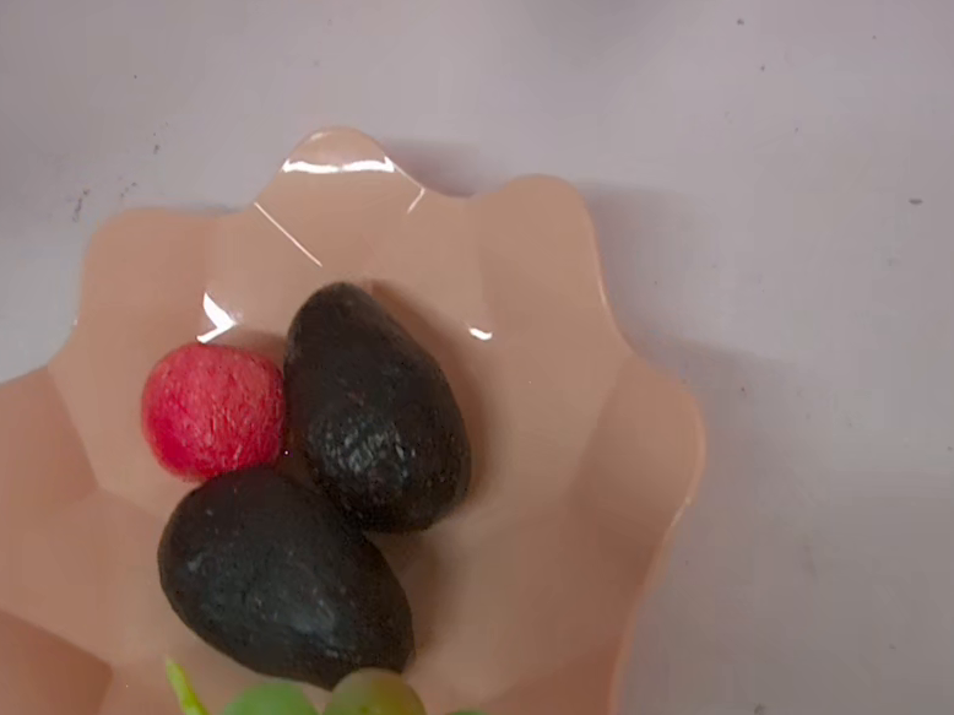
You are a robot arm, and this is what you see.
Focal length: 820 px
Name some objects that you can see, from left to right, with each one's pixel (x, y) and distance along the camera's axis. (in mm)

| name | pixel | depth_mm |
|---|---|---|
| red round fruit | [209, 411] | 292 |
| black avocado | [255, 562] | 257 |
| black avocado | [375, 422] | 272 |

